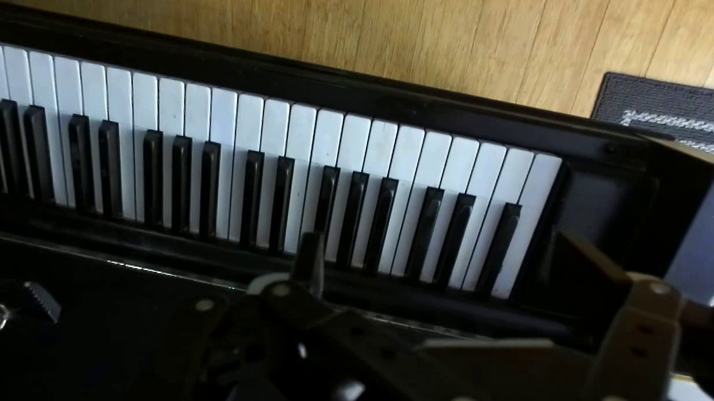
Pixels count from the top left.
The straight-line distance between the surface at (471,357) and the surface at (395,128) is 28.8 centimetres.
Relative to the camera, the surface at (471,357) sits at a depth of 9.3 centimetres.
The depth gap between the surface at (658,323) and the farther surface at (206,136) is 29.1 centimetres.
